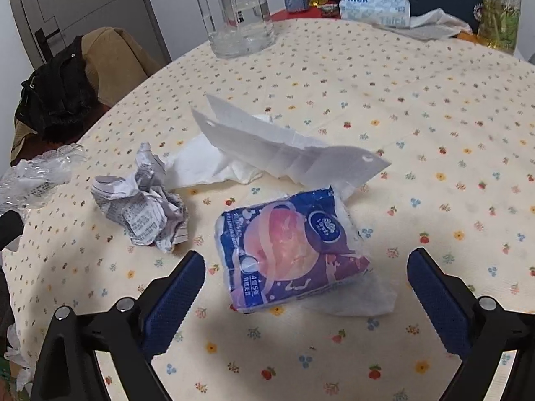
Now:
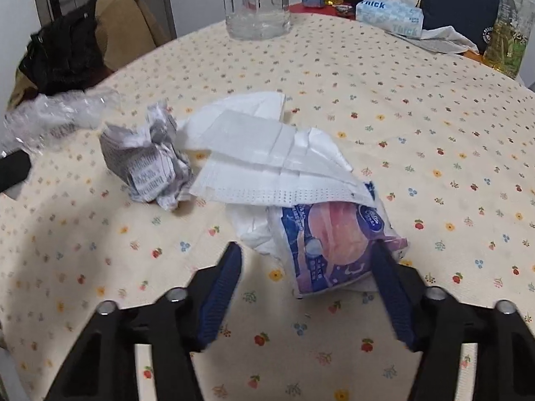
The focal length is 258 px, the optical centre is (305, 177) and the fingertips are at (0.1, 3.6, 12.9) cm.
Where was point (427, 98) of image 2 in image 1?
[423, 92]
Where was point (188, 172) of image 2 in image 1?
[182, 213]
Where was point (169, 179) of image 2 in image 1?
[161, 224]
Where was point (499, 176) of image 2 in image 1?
[509, 167]
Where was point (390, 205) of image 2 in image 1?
[391, 222]
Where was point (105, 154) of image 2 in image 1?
[99, 204]
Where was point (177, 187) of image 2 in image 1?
[172, 229]
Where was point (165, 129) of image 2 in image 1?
[152, 173]
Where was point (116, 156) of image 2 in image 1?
[111, 205]
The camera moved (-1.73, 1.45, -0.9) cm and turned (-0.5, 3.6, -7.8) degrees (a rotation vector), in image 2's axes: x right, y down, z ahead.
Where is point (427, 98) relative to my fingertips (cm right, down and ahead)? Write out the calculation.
Match in image 1: (423, 92)
Lens distortion: noticeable, but triangulation still works here
Corrected for the turn = (423, 92) rotated by (0.5, -3.6, 7.8) degrees = (414, 107)
Parallax in x = 414 - 427 = -13 px
Pixels from centre = 414 - 305 = 109 px
Depth = (focal length * move right - pixels from centre * move ahead) / parallax = (258 * (-1.73) - 109 * (-0.9)) / (-13) = (-446.34 - (-98.1)) / (-13) = -348.24 / (-13) = 26.8 cm
Right of the camera ~ 14.3 cm
Down from the camera ~ -9.3 cm
From the fingertips = (right, down, depth) - fingertips = (14.3, -9.3, 26.8) - (0.1, 3.6, 12.9) = (14.2, -12.9, 13.9) cm
Would the fingertips close on that exact spot? no
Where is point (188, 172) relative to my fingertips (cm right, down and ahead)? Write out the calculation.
Match in image 1: (182, 213)
Lens distortion: too large to triangulate
Depth by eye ~ 16.3 cm
Right of the camera ~ -7.9 cm
Down from the camera ~ -0.3 cm
From the fingertips = (right, down, depth) - fingertips = (-7.9, -0.3, 16.3) - (0.1, 3.6, 12.9) = (-8.0, -3.9, 3.4) cm
Would the fingertips close on that exact spot? no
